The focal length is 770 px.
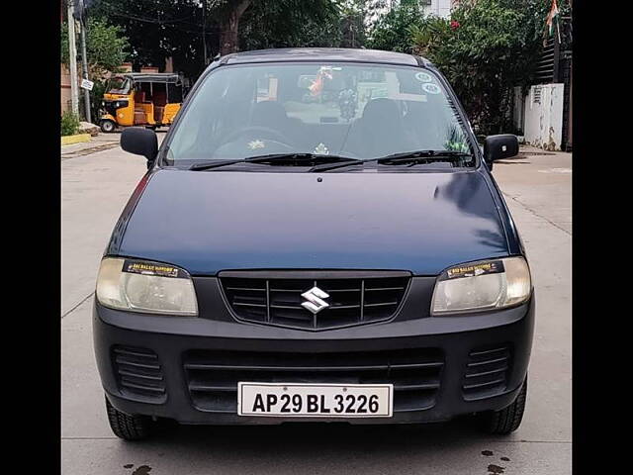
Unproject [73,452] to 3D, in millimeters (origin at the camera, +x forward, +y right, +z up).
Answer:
(3285, -1032, -914)

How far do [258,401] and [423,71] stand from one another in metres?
2.43

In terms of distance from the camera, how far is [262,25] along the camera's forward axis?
120 ft

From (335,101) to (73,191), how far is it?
28.8ft

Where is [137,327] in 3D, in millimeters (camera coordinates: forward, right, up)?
(2859, -660, -331)

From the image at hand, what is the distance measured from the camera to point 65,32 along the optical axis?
29.4 m

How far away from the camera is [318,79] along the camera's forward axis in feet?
14.2

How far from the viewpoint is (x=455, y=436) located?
133 inches

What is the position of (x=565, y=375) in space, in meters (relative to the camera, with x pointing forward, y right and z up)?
(4.19, 1.35, -0.75)

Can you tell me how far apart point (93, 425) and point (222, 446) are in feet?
2.26

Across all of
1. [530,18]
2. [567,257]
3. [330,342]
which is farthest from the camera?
[530,18]

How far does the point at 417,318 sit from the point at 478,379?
1.14 ft

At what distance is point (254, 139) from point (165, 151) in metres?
0.46

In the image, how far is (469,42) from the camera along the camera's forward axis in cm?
2167

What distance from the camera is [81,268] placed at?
6762 mm

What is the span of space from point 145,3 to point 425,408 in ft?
137

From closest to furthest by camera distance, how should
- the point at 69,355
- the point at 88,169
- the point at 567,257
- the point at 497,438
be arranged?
the point at 497,438 → the point at 69,355 → the point at 567,257 → the point at 88,169

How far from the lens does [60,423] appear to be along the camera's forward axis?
3568 millimetres

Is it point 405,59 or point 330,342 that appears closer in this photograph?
point 330,342

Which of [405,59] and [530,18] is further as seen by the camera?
[530,18]

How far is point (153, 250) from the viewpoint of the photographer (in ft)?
9.75

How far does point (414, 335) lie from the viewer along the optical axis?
9.10ft

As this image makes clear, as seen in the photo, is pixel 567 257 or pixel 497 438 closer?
pixel 497 438
